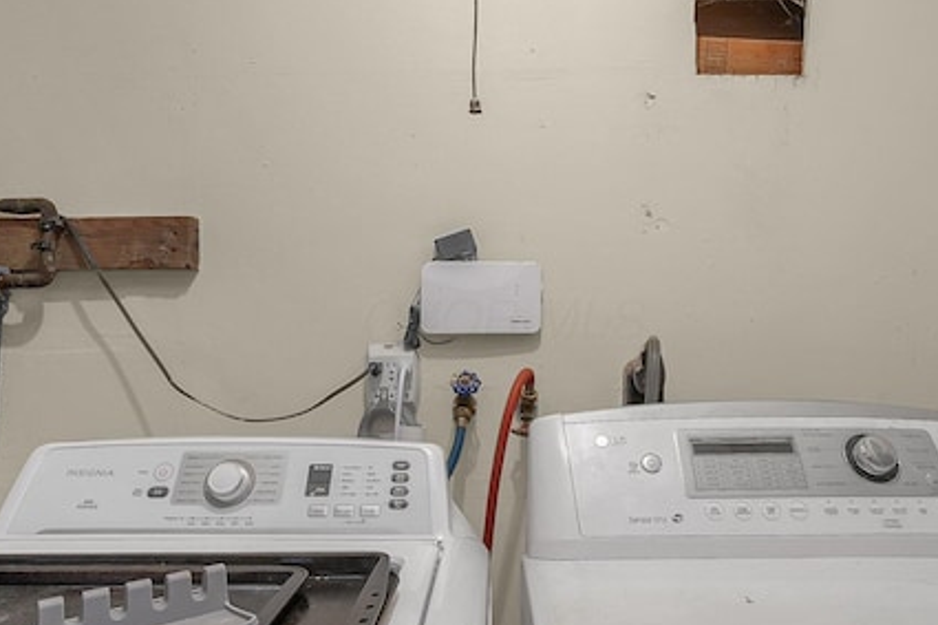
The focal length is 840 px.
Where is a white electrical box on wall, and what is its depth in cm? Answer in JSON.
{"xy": [482, 297], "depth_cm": 139.5}
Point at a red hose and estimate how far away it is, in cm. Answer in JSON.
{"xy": [502, 449], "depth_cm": 133.7}
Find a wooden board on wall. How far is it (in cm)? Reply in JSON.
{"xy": [27, 235], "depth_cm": 140.0}
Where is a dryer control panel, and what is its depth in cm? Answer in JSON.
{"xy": [766, 482], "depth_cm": 102.8}
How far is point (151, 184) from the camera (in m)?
1.438
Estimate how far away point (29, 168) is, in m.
1.436
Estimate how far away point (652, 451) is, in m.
1.047
